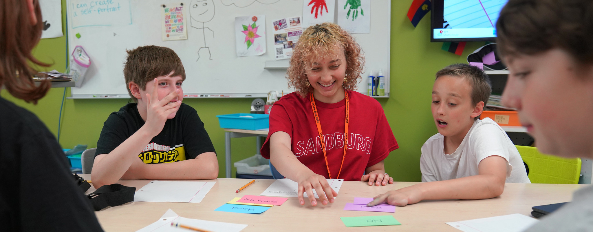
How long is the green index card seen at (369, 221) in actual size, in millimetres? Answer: 127 millimetres
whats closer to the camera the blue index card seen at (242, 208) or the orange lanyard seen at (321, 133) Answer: The blue index card
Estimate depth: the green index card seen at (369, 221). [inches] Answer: 34.8 inches
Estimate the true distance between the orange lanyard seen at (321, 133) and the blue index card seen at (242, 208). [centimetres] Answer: 51.8 centimetres
